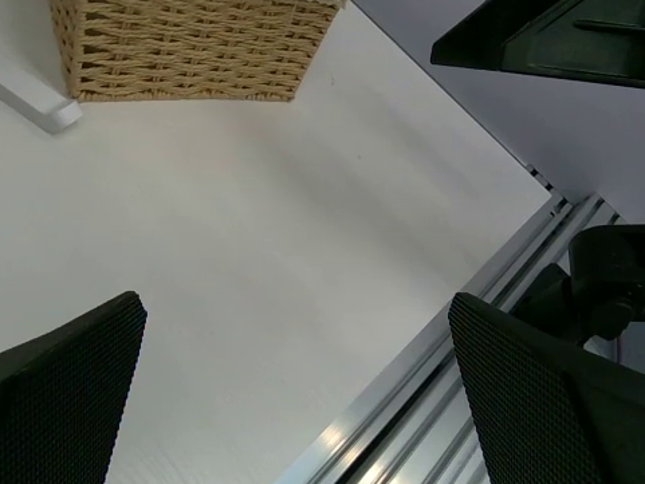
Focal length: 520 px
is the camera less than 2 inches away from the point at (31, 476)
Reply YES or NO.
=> NO.
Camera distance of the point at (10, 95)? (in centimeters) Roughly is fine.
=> It's about 45 centimeters away.
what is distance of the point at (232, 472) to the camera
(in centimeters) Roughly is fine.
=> I'd say 37 centimeters.
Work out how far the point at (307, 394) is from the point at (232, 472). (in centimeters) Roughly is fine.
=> I get 9 centimeters.
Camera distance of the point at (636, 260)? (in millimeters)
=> Looks like 461 millimeters.
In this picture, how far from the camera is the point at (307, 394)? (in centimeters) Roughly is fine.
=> About 43 centimeters.
